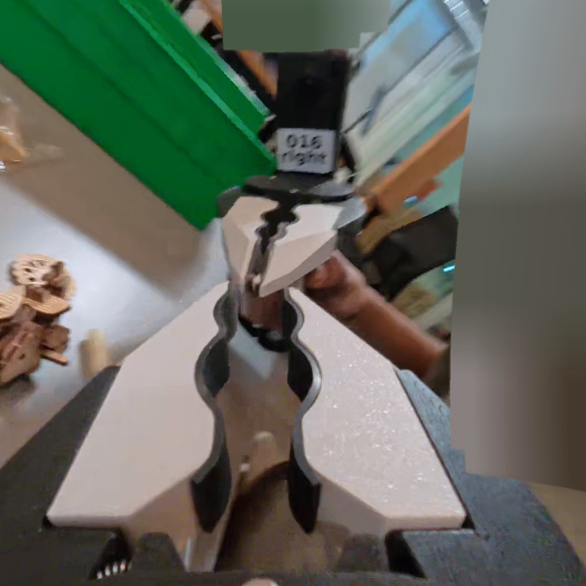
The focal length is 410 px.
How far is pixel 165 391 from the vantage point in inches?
3.33

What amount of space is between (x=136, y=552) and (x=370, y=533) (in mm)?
36

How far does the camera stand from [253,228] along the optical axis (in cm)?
20.3

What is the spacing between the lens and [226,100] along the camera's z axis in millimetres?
528

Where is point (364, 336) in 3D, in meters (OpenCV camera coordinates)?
(0.060, 0.040, 0.359)

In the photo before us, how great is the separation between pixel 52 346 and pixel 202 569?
0.397ft

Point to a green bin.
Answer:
[75,14]

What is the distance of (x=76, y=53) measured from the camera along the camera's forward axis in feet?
1.045

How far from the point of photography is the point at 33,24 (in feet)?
1.006

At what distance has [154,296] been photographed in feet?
0.924

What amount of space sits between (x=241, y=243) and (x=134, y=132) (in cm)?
22.7

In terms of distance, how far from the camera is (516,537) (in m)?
0.061

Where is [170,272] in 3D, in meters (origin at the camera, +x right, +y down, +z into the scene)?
(-0.098, -0.014, 0.318)

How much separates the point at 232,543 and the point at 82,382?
0.112 m

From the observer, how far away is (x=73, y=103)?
0.339m
